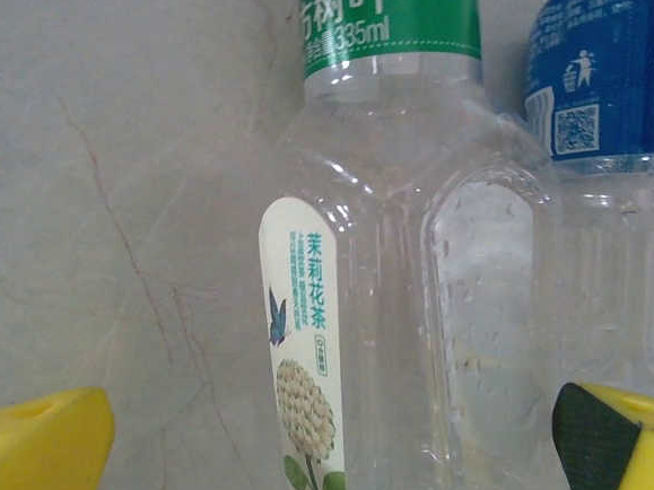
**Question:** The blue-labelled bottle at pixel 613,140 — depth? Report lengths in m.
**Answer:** Maybe 0.108 m.

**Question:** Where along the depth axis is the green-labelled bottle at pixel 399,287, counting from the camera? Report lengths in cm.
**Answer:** Depth: 8.4 cm.

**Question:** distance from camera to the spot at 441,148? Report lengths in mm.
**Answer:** The depth is 87 mm.

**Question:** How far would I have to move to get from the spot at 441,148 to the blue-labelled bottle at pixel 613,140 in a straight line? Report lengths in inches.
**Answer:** I'd say 2.1 in.

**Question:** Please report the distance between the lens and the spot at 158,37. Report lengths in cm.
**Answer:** 11.4 cm from the camera.

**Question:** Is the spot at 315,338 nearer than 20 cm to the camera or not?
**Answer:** yes

